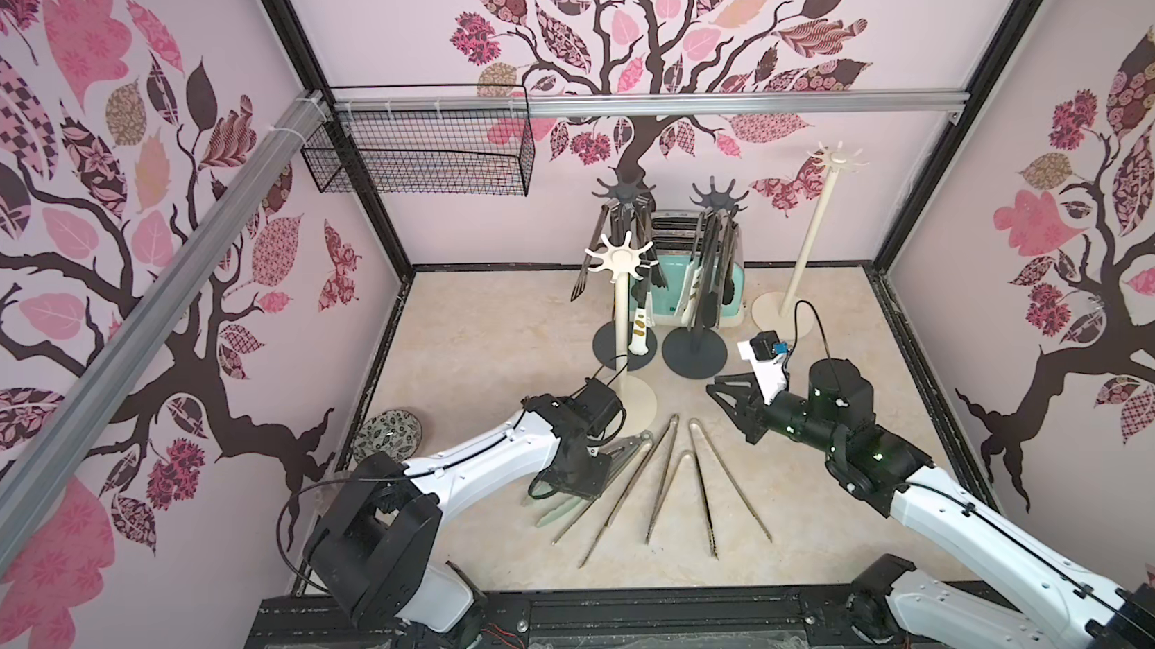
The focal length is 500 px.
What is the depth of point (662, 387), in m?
1.018
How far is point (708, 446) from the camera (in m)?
0.937
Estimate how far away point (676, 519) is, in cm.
85.2
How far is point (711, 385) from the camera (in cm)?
73.6
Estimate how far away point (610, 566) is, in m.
0.812
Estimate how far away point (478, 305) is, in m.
1.169
